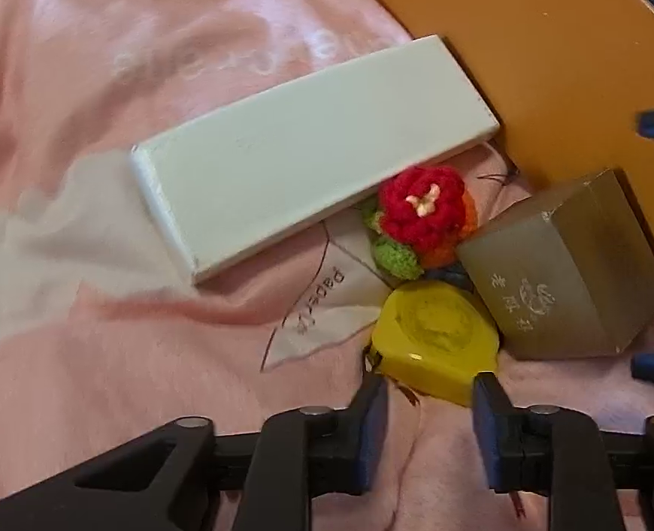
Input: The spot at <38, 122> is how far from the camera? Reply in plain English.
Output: The depth is 230 mm.
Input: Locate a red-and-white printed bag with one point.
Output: I don't see the red-and-white printed bag anywhere in the frame.
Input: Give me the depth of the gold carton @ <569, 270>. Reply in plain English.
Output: Around 177 mm.
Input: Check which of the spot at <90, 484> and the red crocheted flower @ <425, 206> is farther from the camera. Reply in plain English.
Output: The red crocheted flower @ <425, 206> is deeper.
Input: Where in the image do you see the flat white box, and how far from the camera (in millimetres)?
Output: <309, 158>, 221 mm
